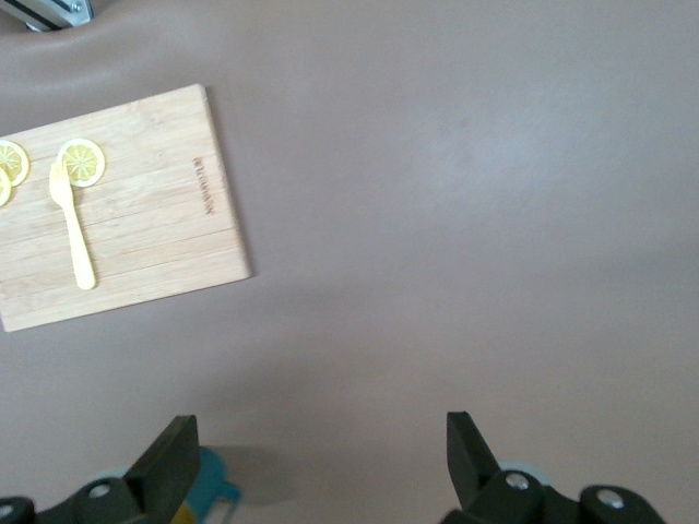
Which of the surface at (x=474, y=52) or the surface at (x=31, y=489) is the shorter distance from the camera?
The surface at (x=474, y=52)
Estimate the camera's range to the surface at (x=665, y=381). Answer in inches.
19.9 inches
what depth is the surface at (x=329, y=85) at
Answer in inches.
19.6 inches
